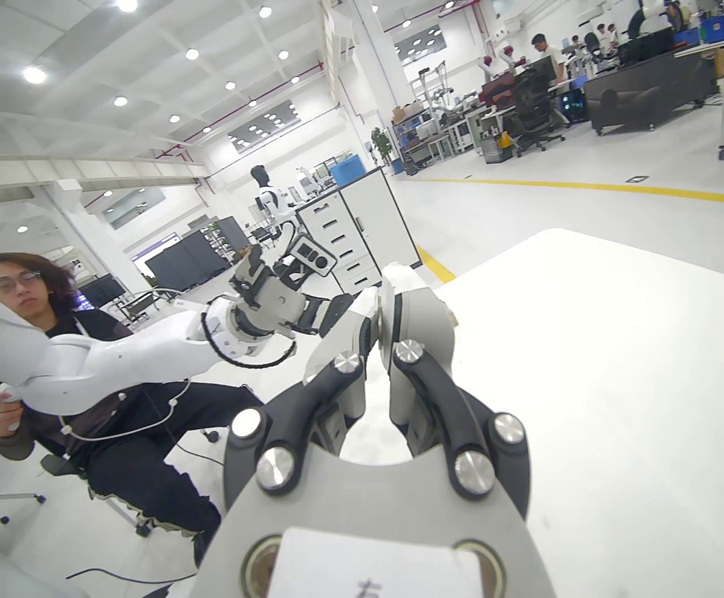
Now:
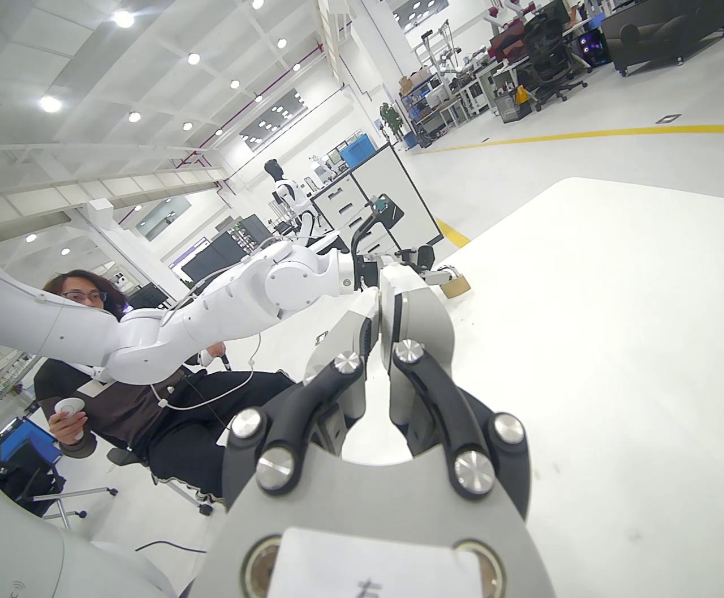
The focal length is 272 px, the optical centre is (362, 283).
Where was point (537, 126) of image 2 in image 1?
[516, 170]
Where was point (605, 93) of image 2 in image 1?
[581, 149]
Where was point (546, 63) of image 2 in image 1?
[530, 114]
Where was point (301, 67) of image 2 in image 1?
[300, 81]
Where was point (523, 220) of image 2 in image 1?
[513, 263]
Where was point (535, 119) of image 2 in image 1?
[515, 164]
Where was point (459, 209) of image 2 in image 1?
[438, 238]
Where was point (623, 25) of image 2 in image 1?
[603, 89]
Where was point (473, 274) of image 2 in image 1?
[458, 310]
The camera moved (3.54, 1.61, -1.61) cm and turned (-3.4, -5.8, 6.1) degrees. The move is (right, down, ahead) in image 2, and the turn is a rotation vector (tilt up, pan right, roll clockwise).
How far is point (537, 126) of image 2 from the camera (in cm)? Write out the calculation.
Match in image 1: (516, 170)
Lens distortion: small
Without the rotation = (516, 170) rotated by (3.4, 5.8, -6.1) degrees = (545, 123)
Disparity in x = 545 - 537 = 8 px, too small to triangulate
Depth by eye ≈ 308.6 cm
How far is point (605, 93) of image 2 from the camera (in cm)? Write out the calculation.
Match in image 1: (581, 149)
Lens distortion: too large to triangulate
Depth by eye ≈ 260.7 cm
